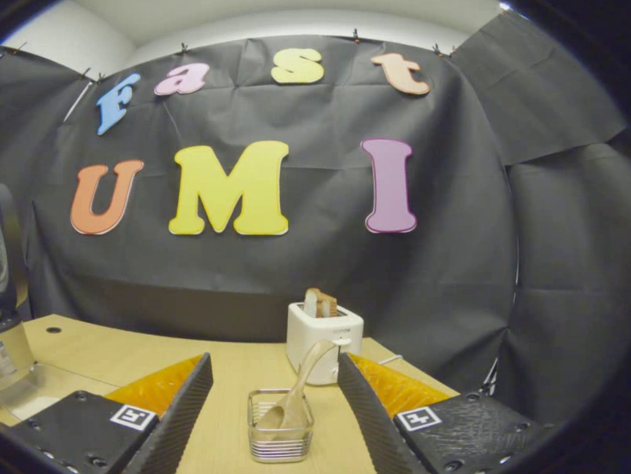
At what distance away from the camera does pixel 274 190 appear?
27.08 inches

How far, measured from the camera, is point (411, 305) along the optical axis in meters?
0.694

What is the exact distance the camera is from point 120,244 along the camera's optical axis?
2.051 feet

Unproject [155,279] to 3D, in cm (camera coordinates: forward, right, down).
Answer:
(62.4, -44.9, 12.8)

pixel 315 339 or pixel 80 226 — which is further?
pixel 80 226

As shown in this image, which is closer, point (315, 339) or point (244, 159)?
point (315, 339)

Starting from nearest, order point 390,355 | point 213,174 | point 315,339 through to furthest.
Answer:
point 315,339 → point 390,355 → point 213,174

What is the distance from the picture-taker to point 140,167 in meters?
0.671

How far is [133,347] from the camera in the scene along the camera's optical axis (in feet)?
1.607

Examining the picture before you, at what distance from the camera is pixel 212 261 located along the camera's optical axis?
650 millimetres

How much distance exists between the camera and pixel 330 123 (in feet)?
2.381

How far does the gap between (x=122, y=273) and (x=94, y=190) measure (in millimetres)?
365

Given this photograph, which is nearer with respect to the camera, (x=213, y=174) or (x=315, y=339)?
(x=315, y=339)

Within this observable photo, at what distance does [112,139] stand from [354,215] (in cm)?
90.1

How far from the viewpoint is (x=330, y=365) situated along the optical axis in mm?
417

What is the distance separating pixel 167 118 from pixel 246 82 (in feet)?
1.001

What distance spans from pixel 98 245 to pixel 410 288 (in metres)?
0.976

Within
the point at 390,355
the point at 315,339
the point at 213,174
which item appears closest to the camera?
the point at 315,339

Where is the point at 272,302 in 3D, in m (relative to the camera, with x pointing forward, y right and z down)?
(0.656, -0.110, 0.193)

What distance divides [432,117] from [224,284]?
2.914ft

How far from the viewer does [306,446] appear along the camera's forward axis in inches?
7.97

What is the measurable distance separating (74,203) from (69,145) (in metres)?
0.356

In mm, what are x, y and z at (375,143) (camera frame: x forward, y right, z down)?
(716, 187, -316)
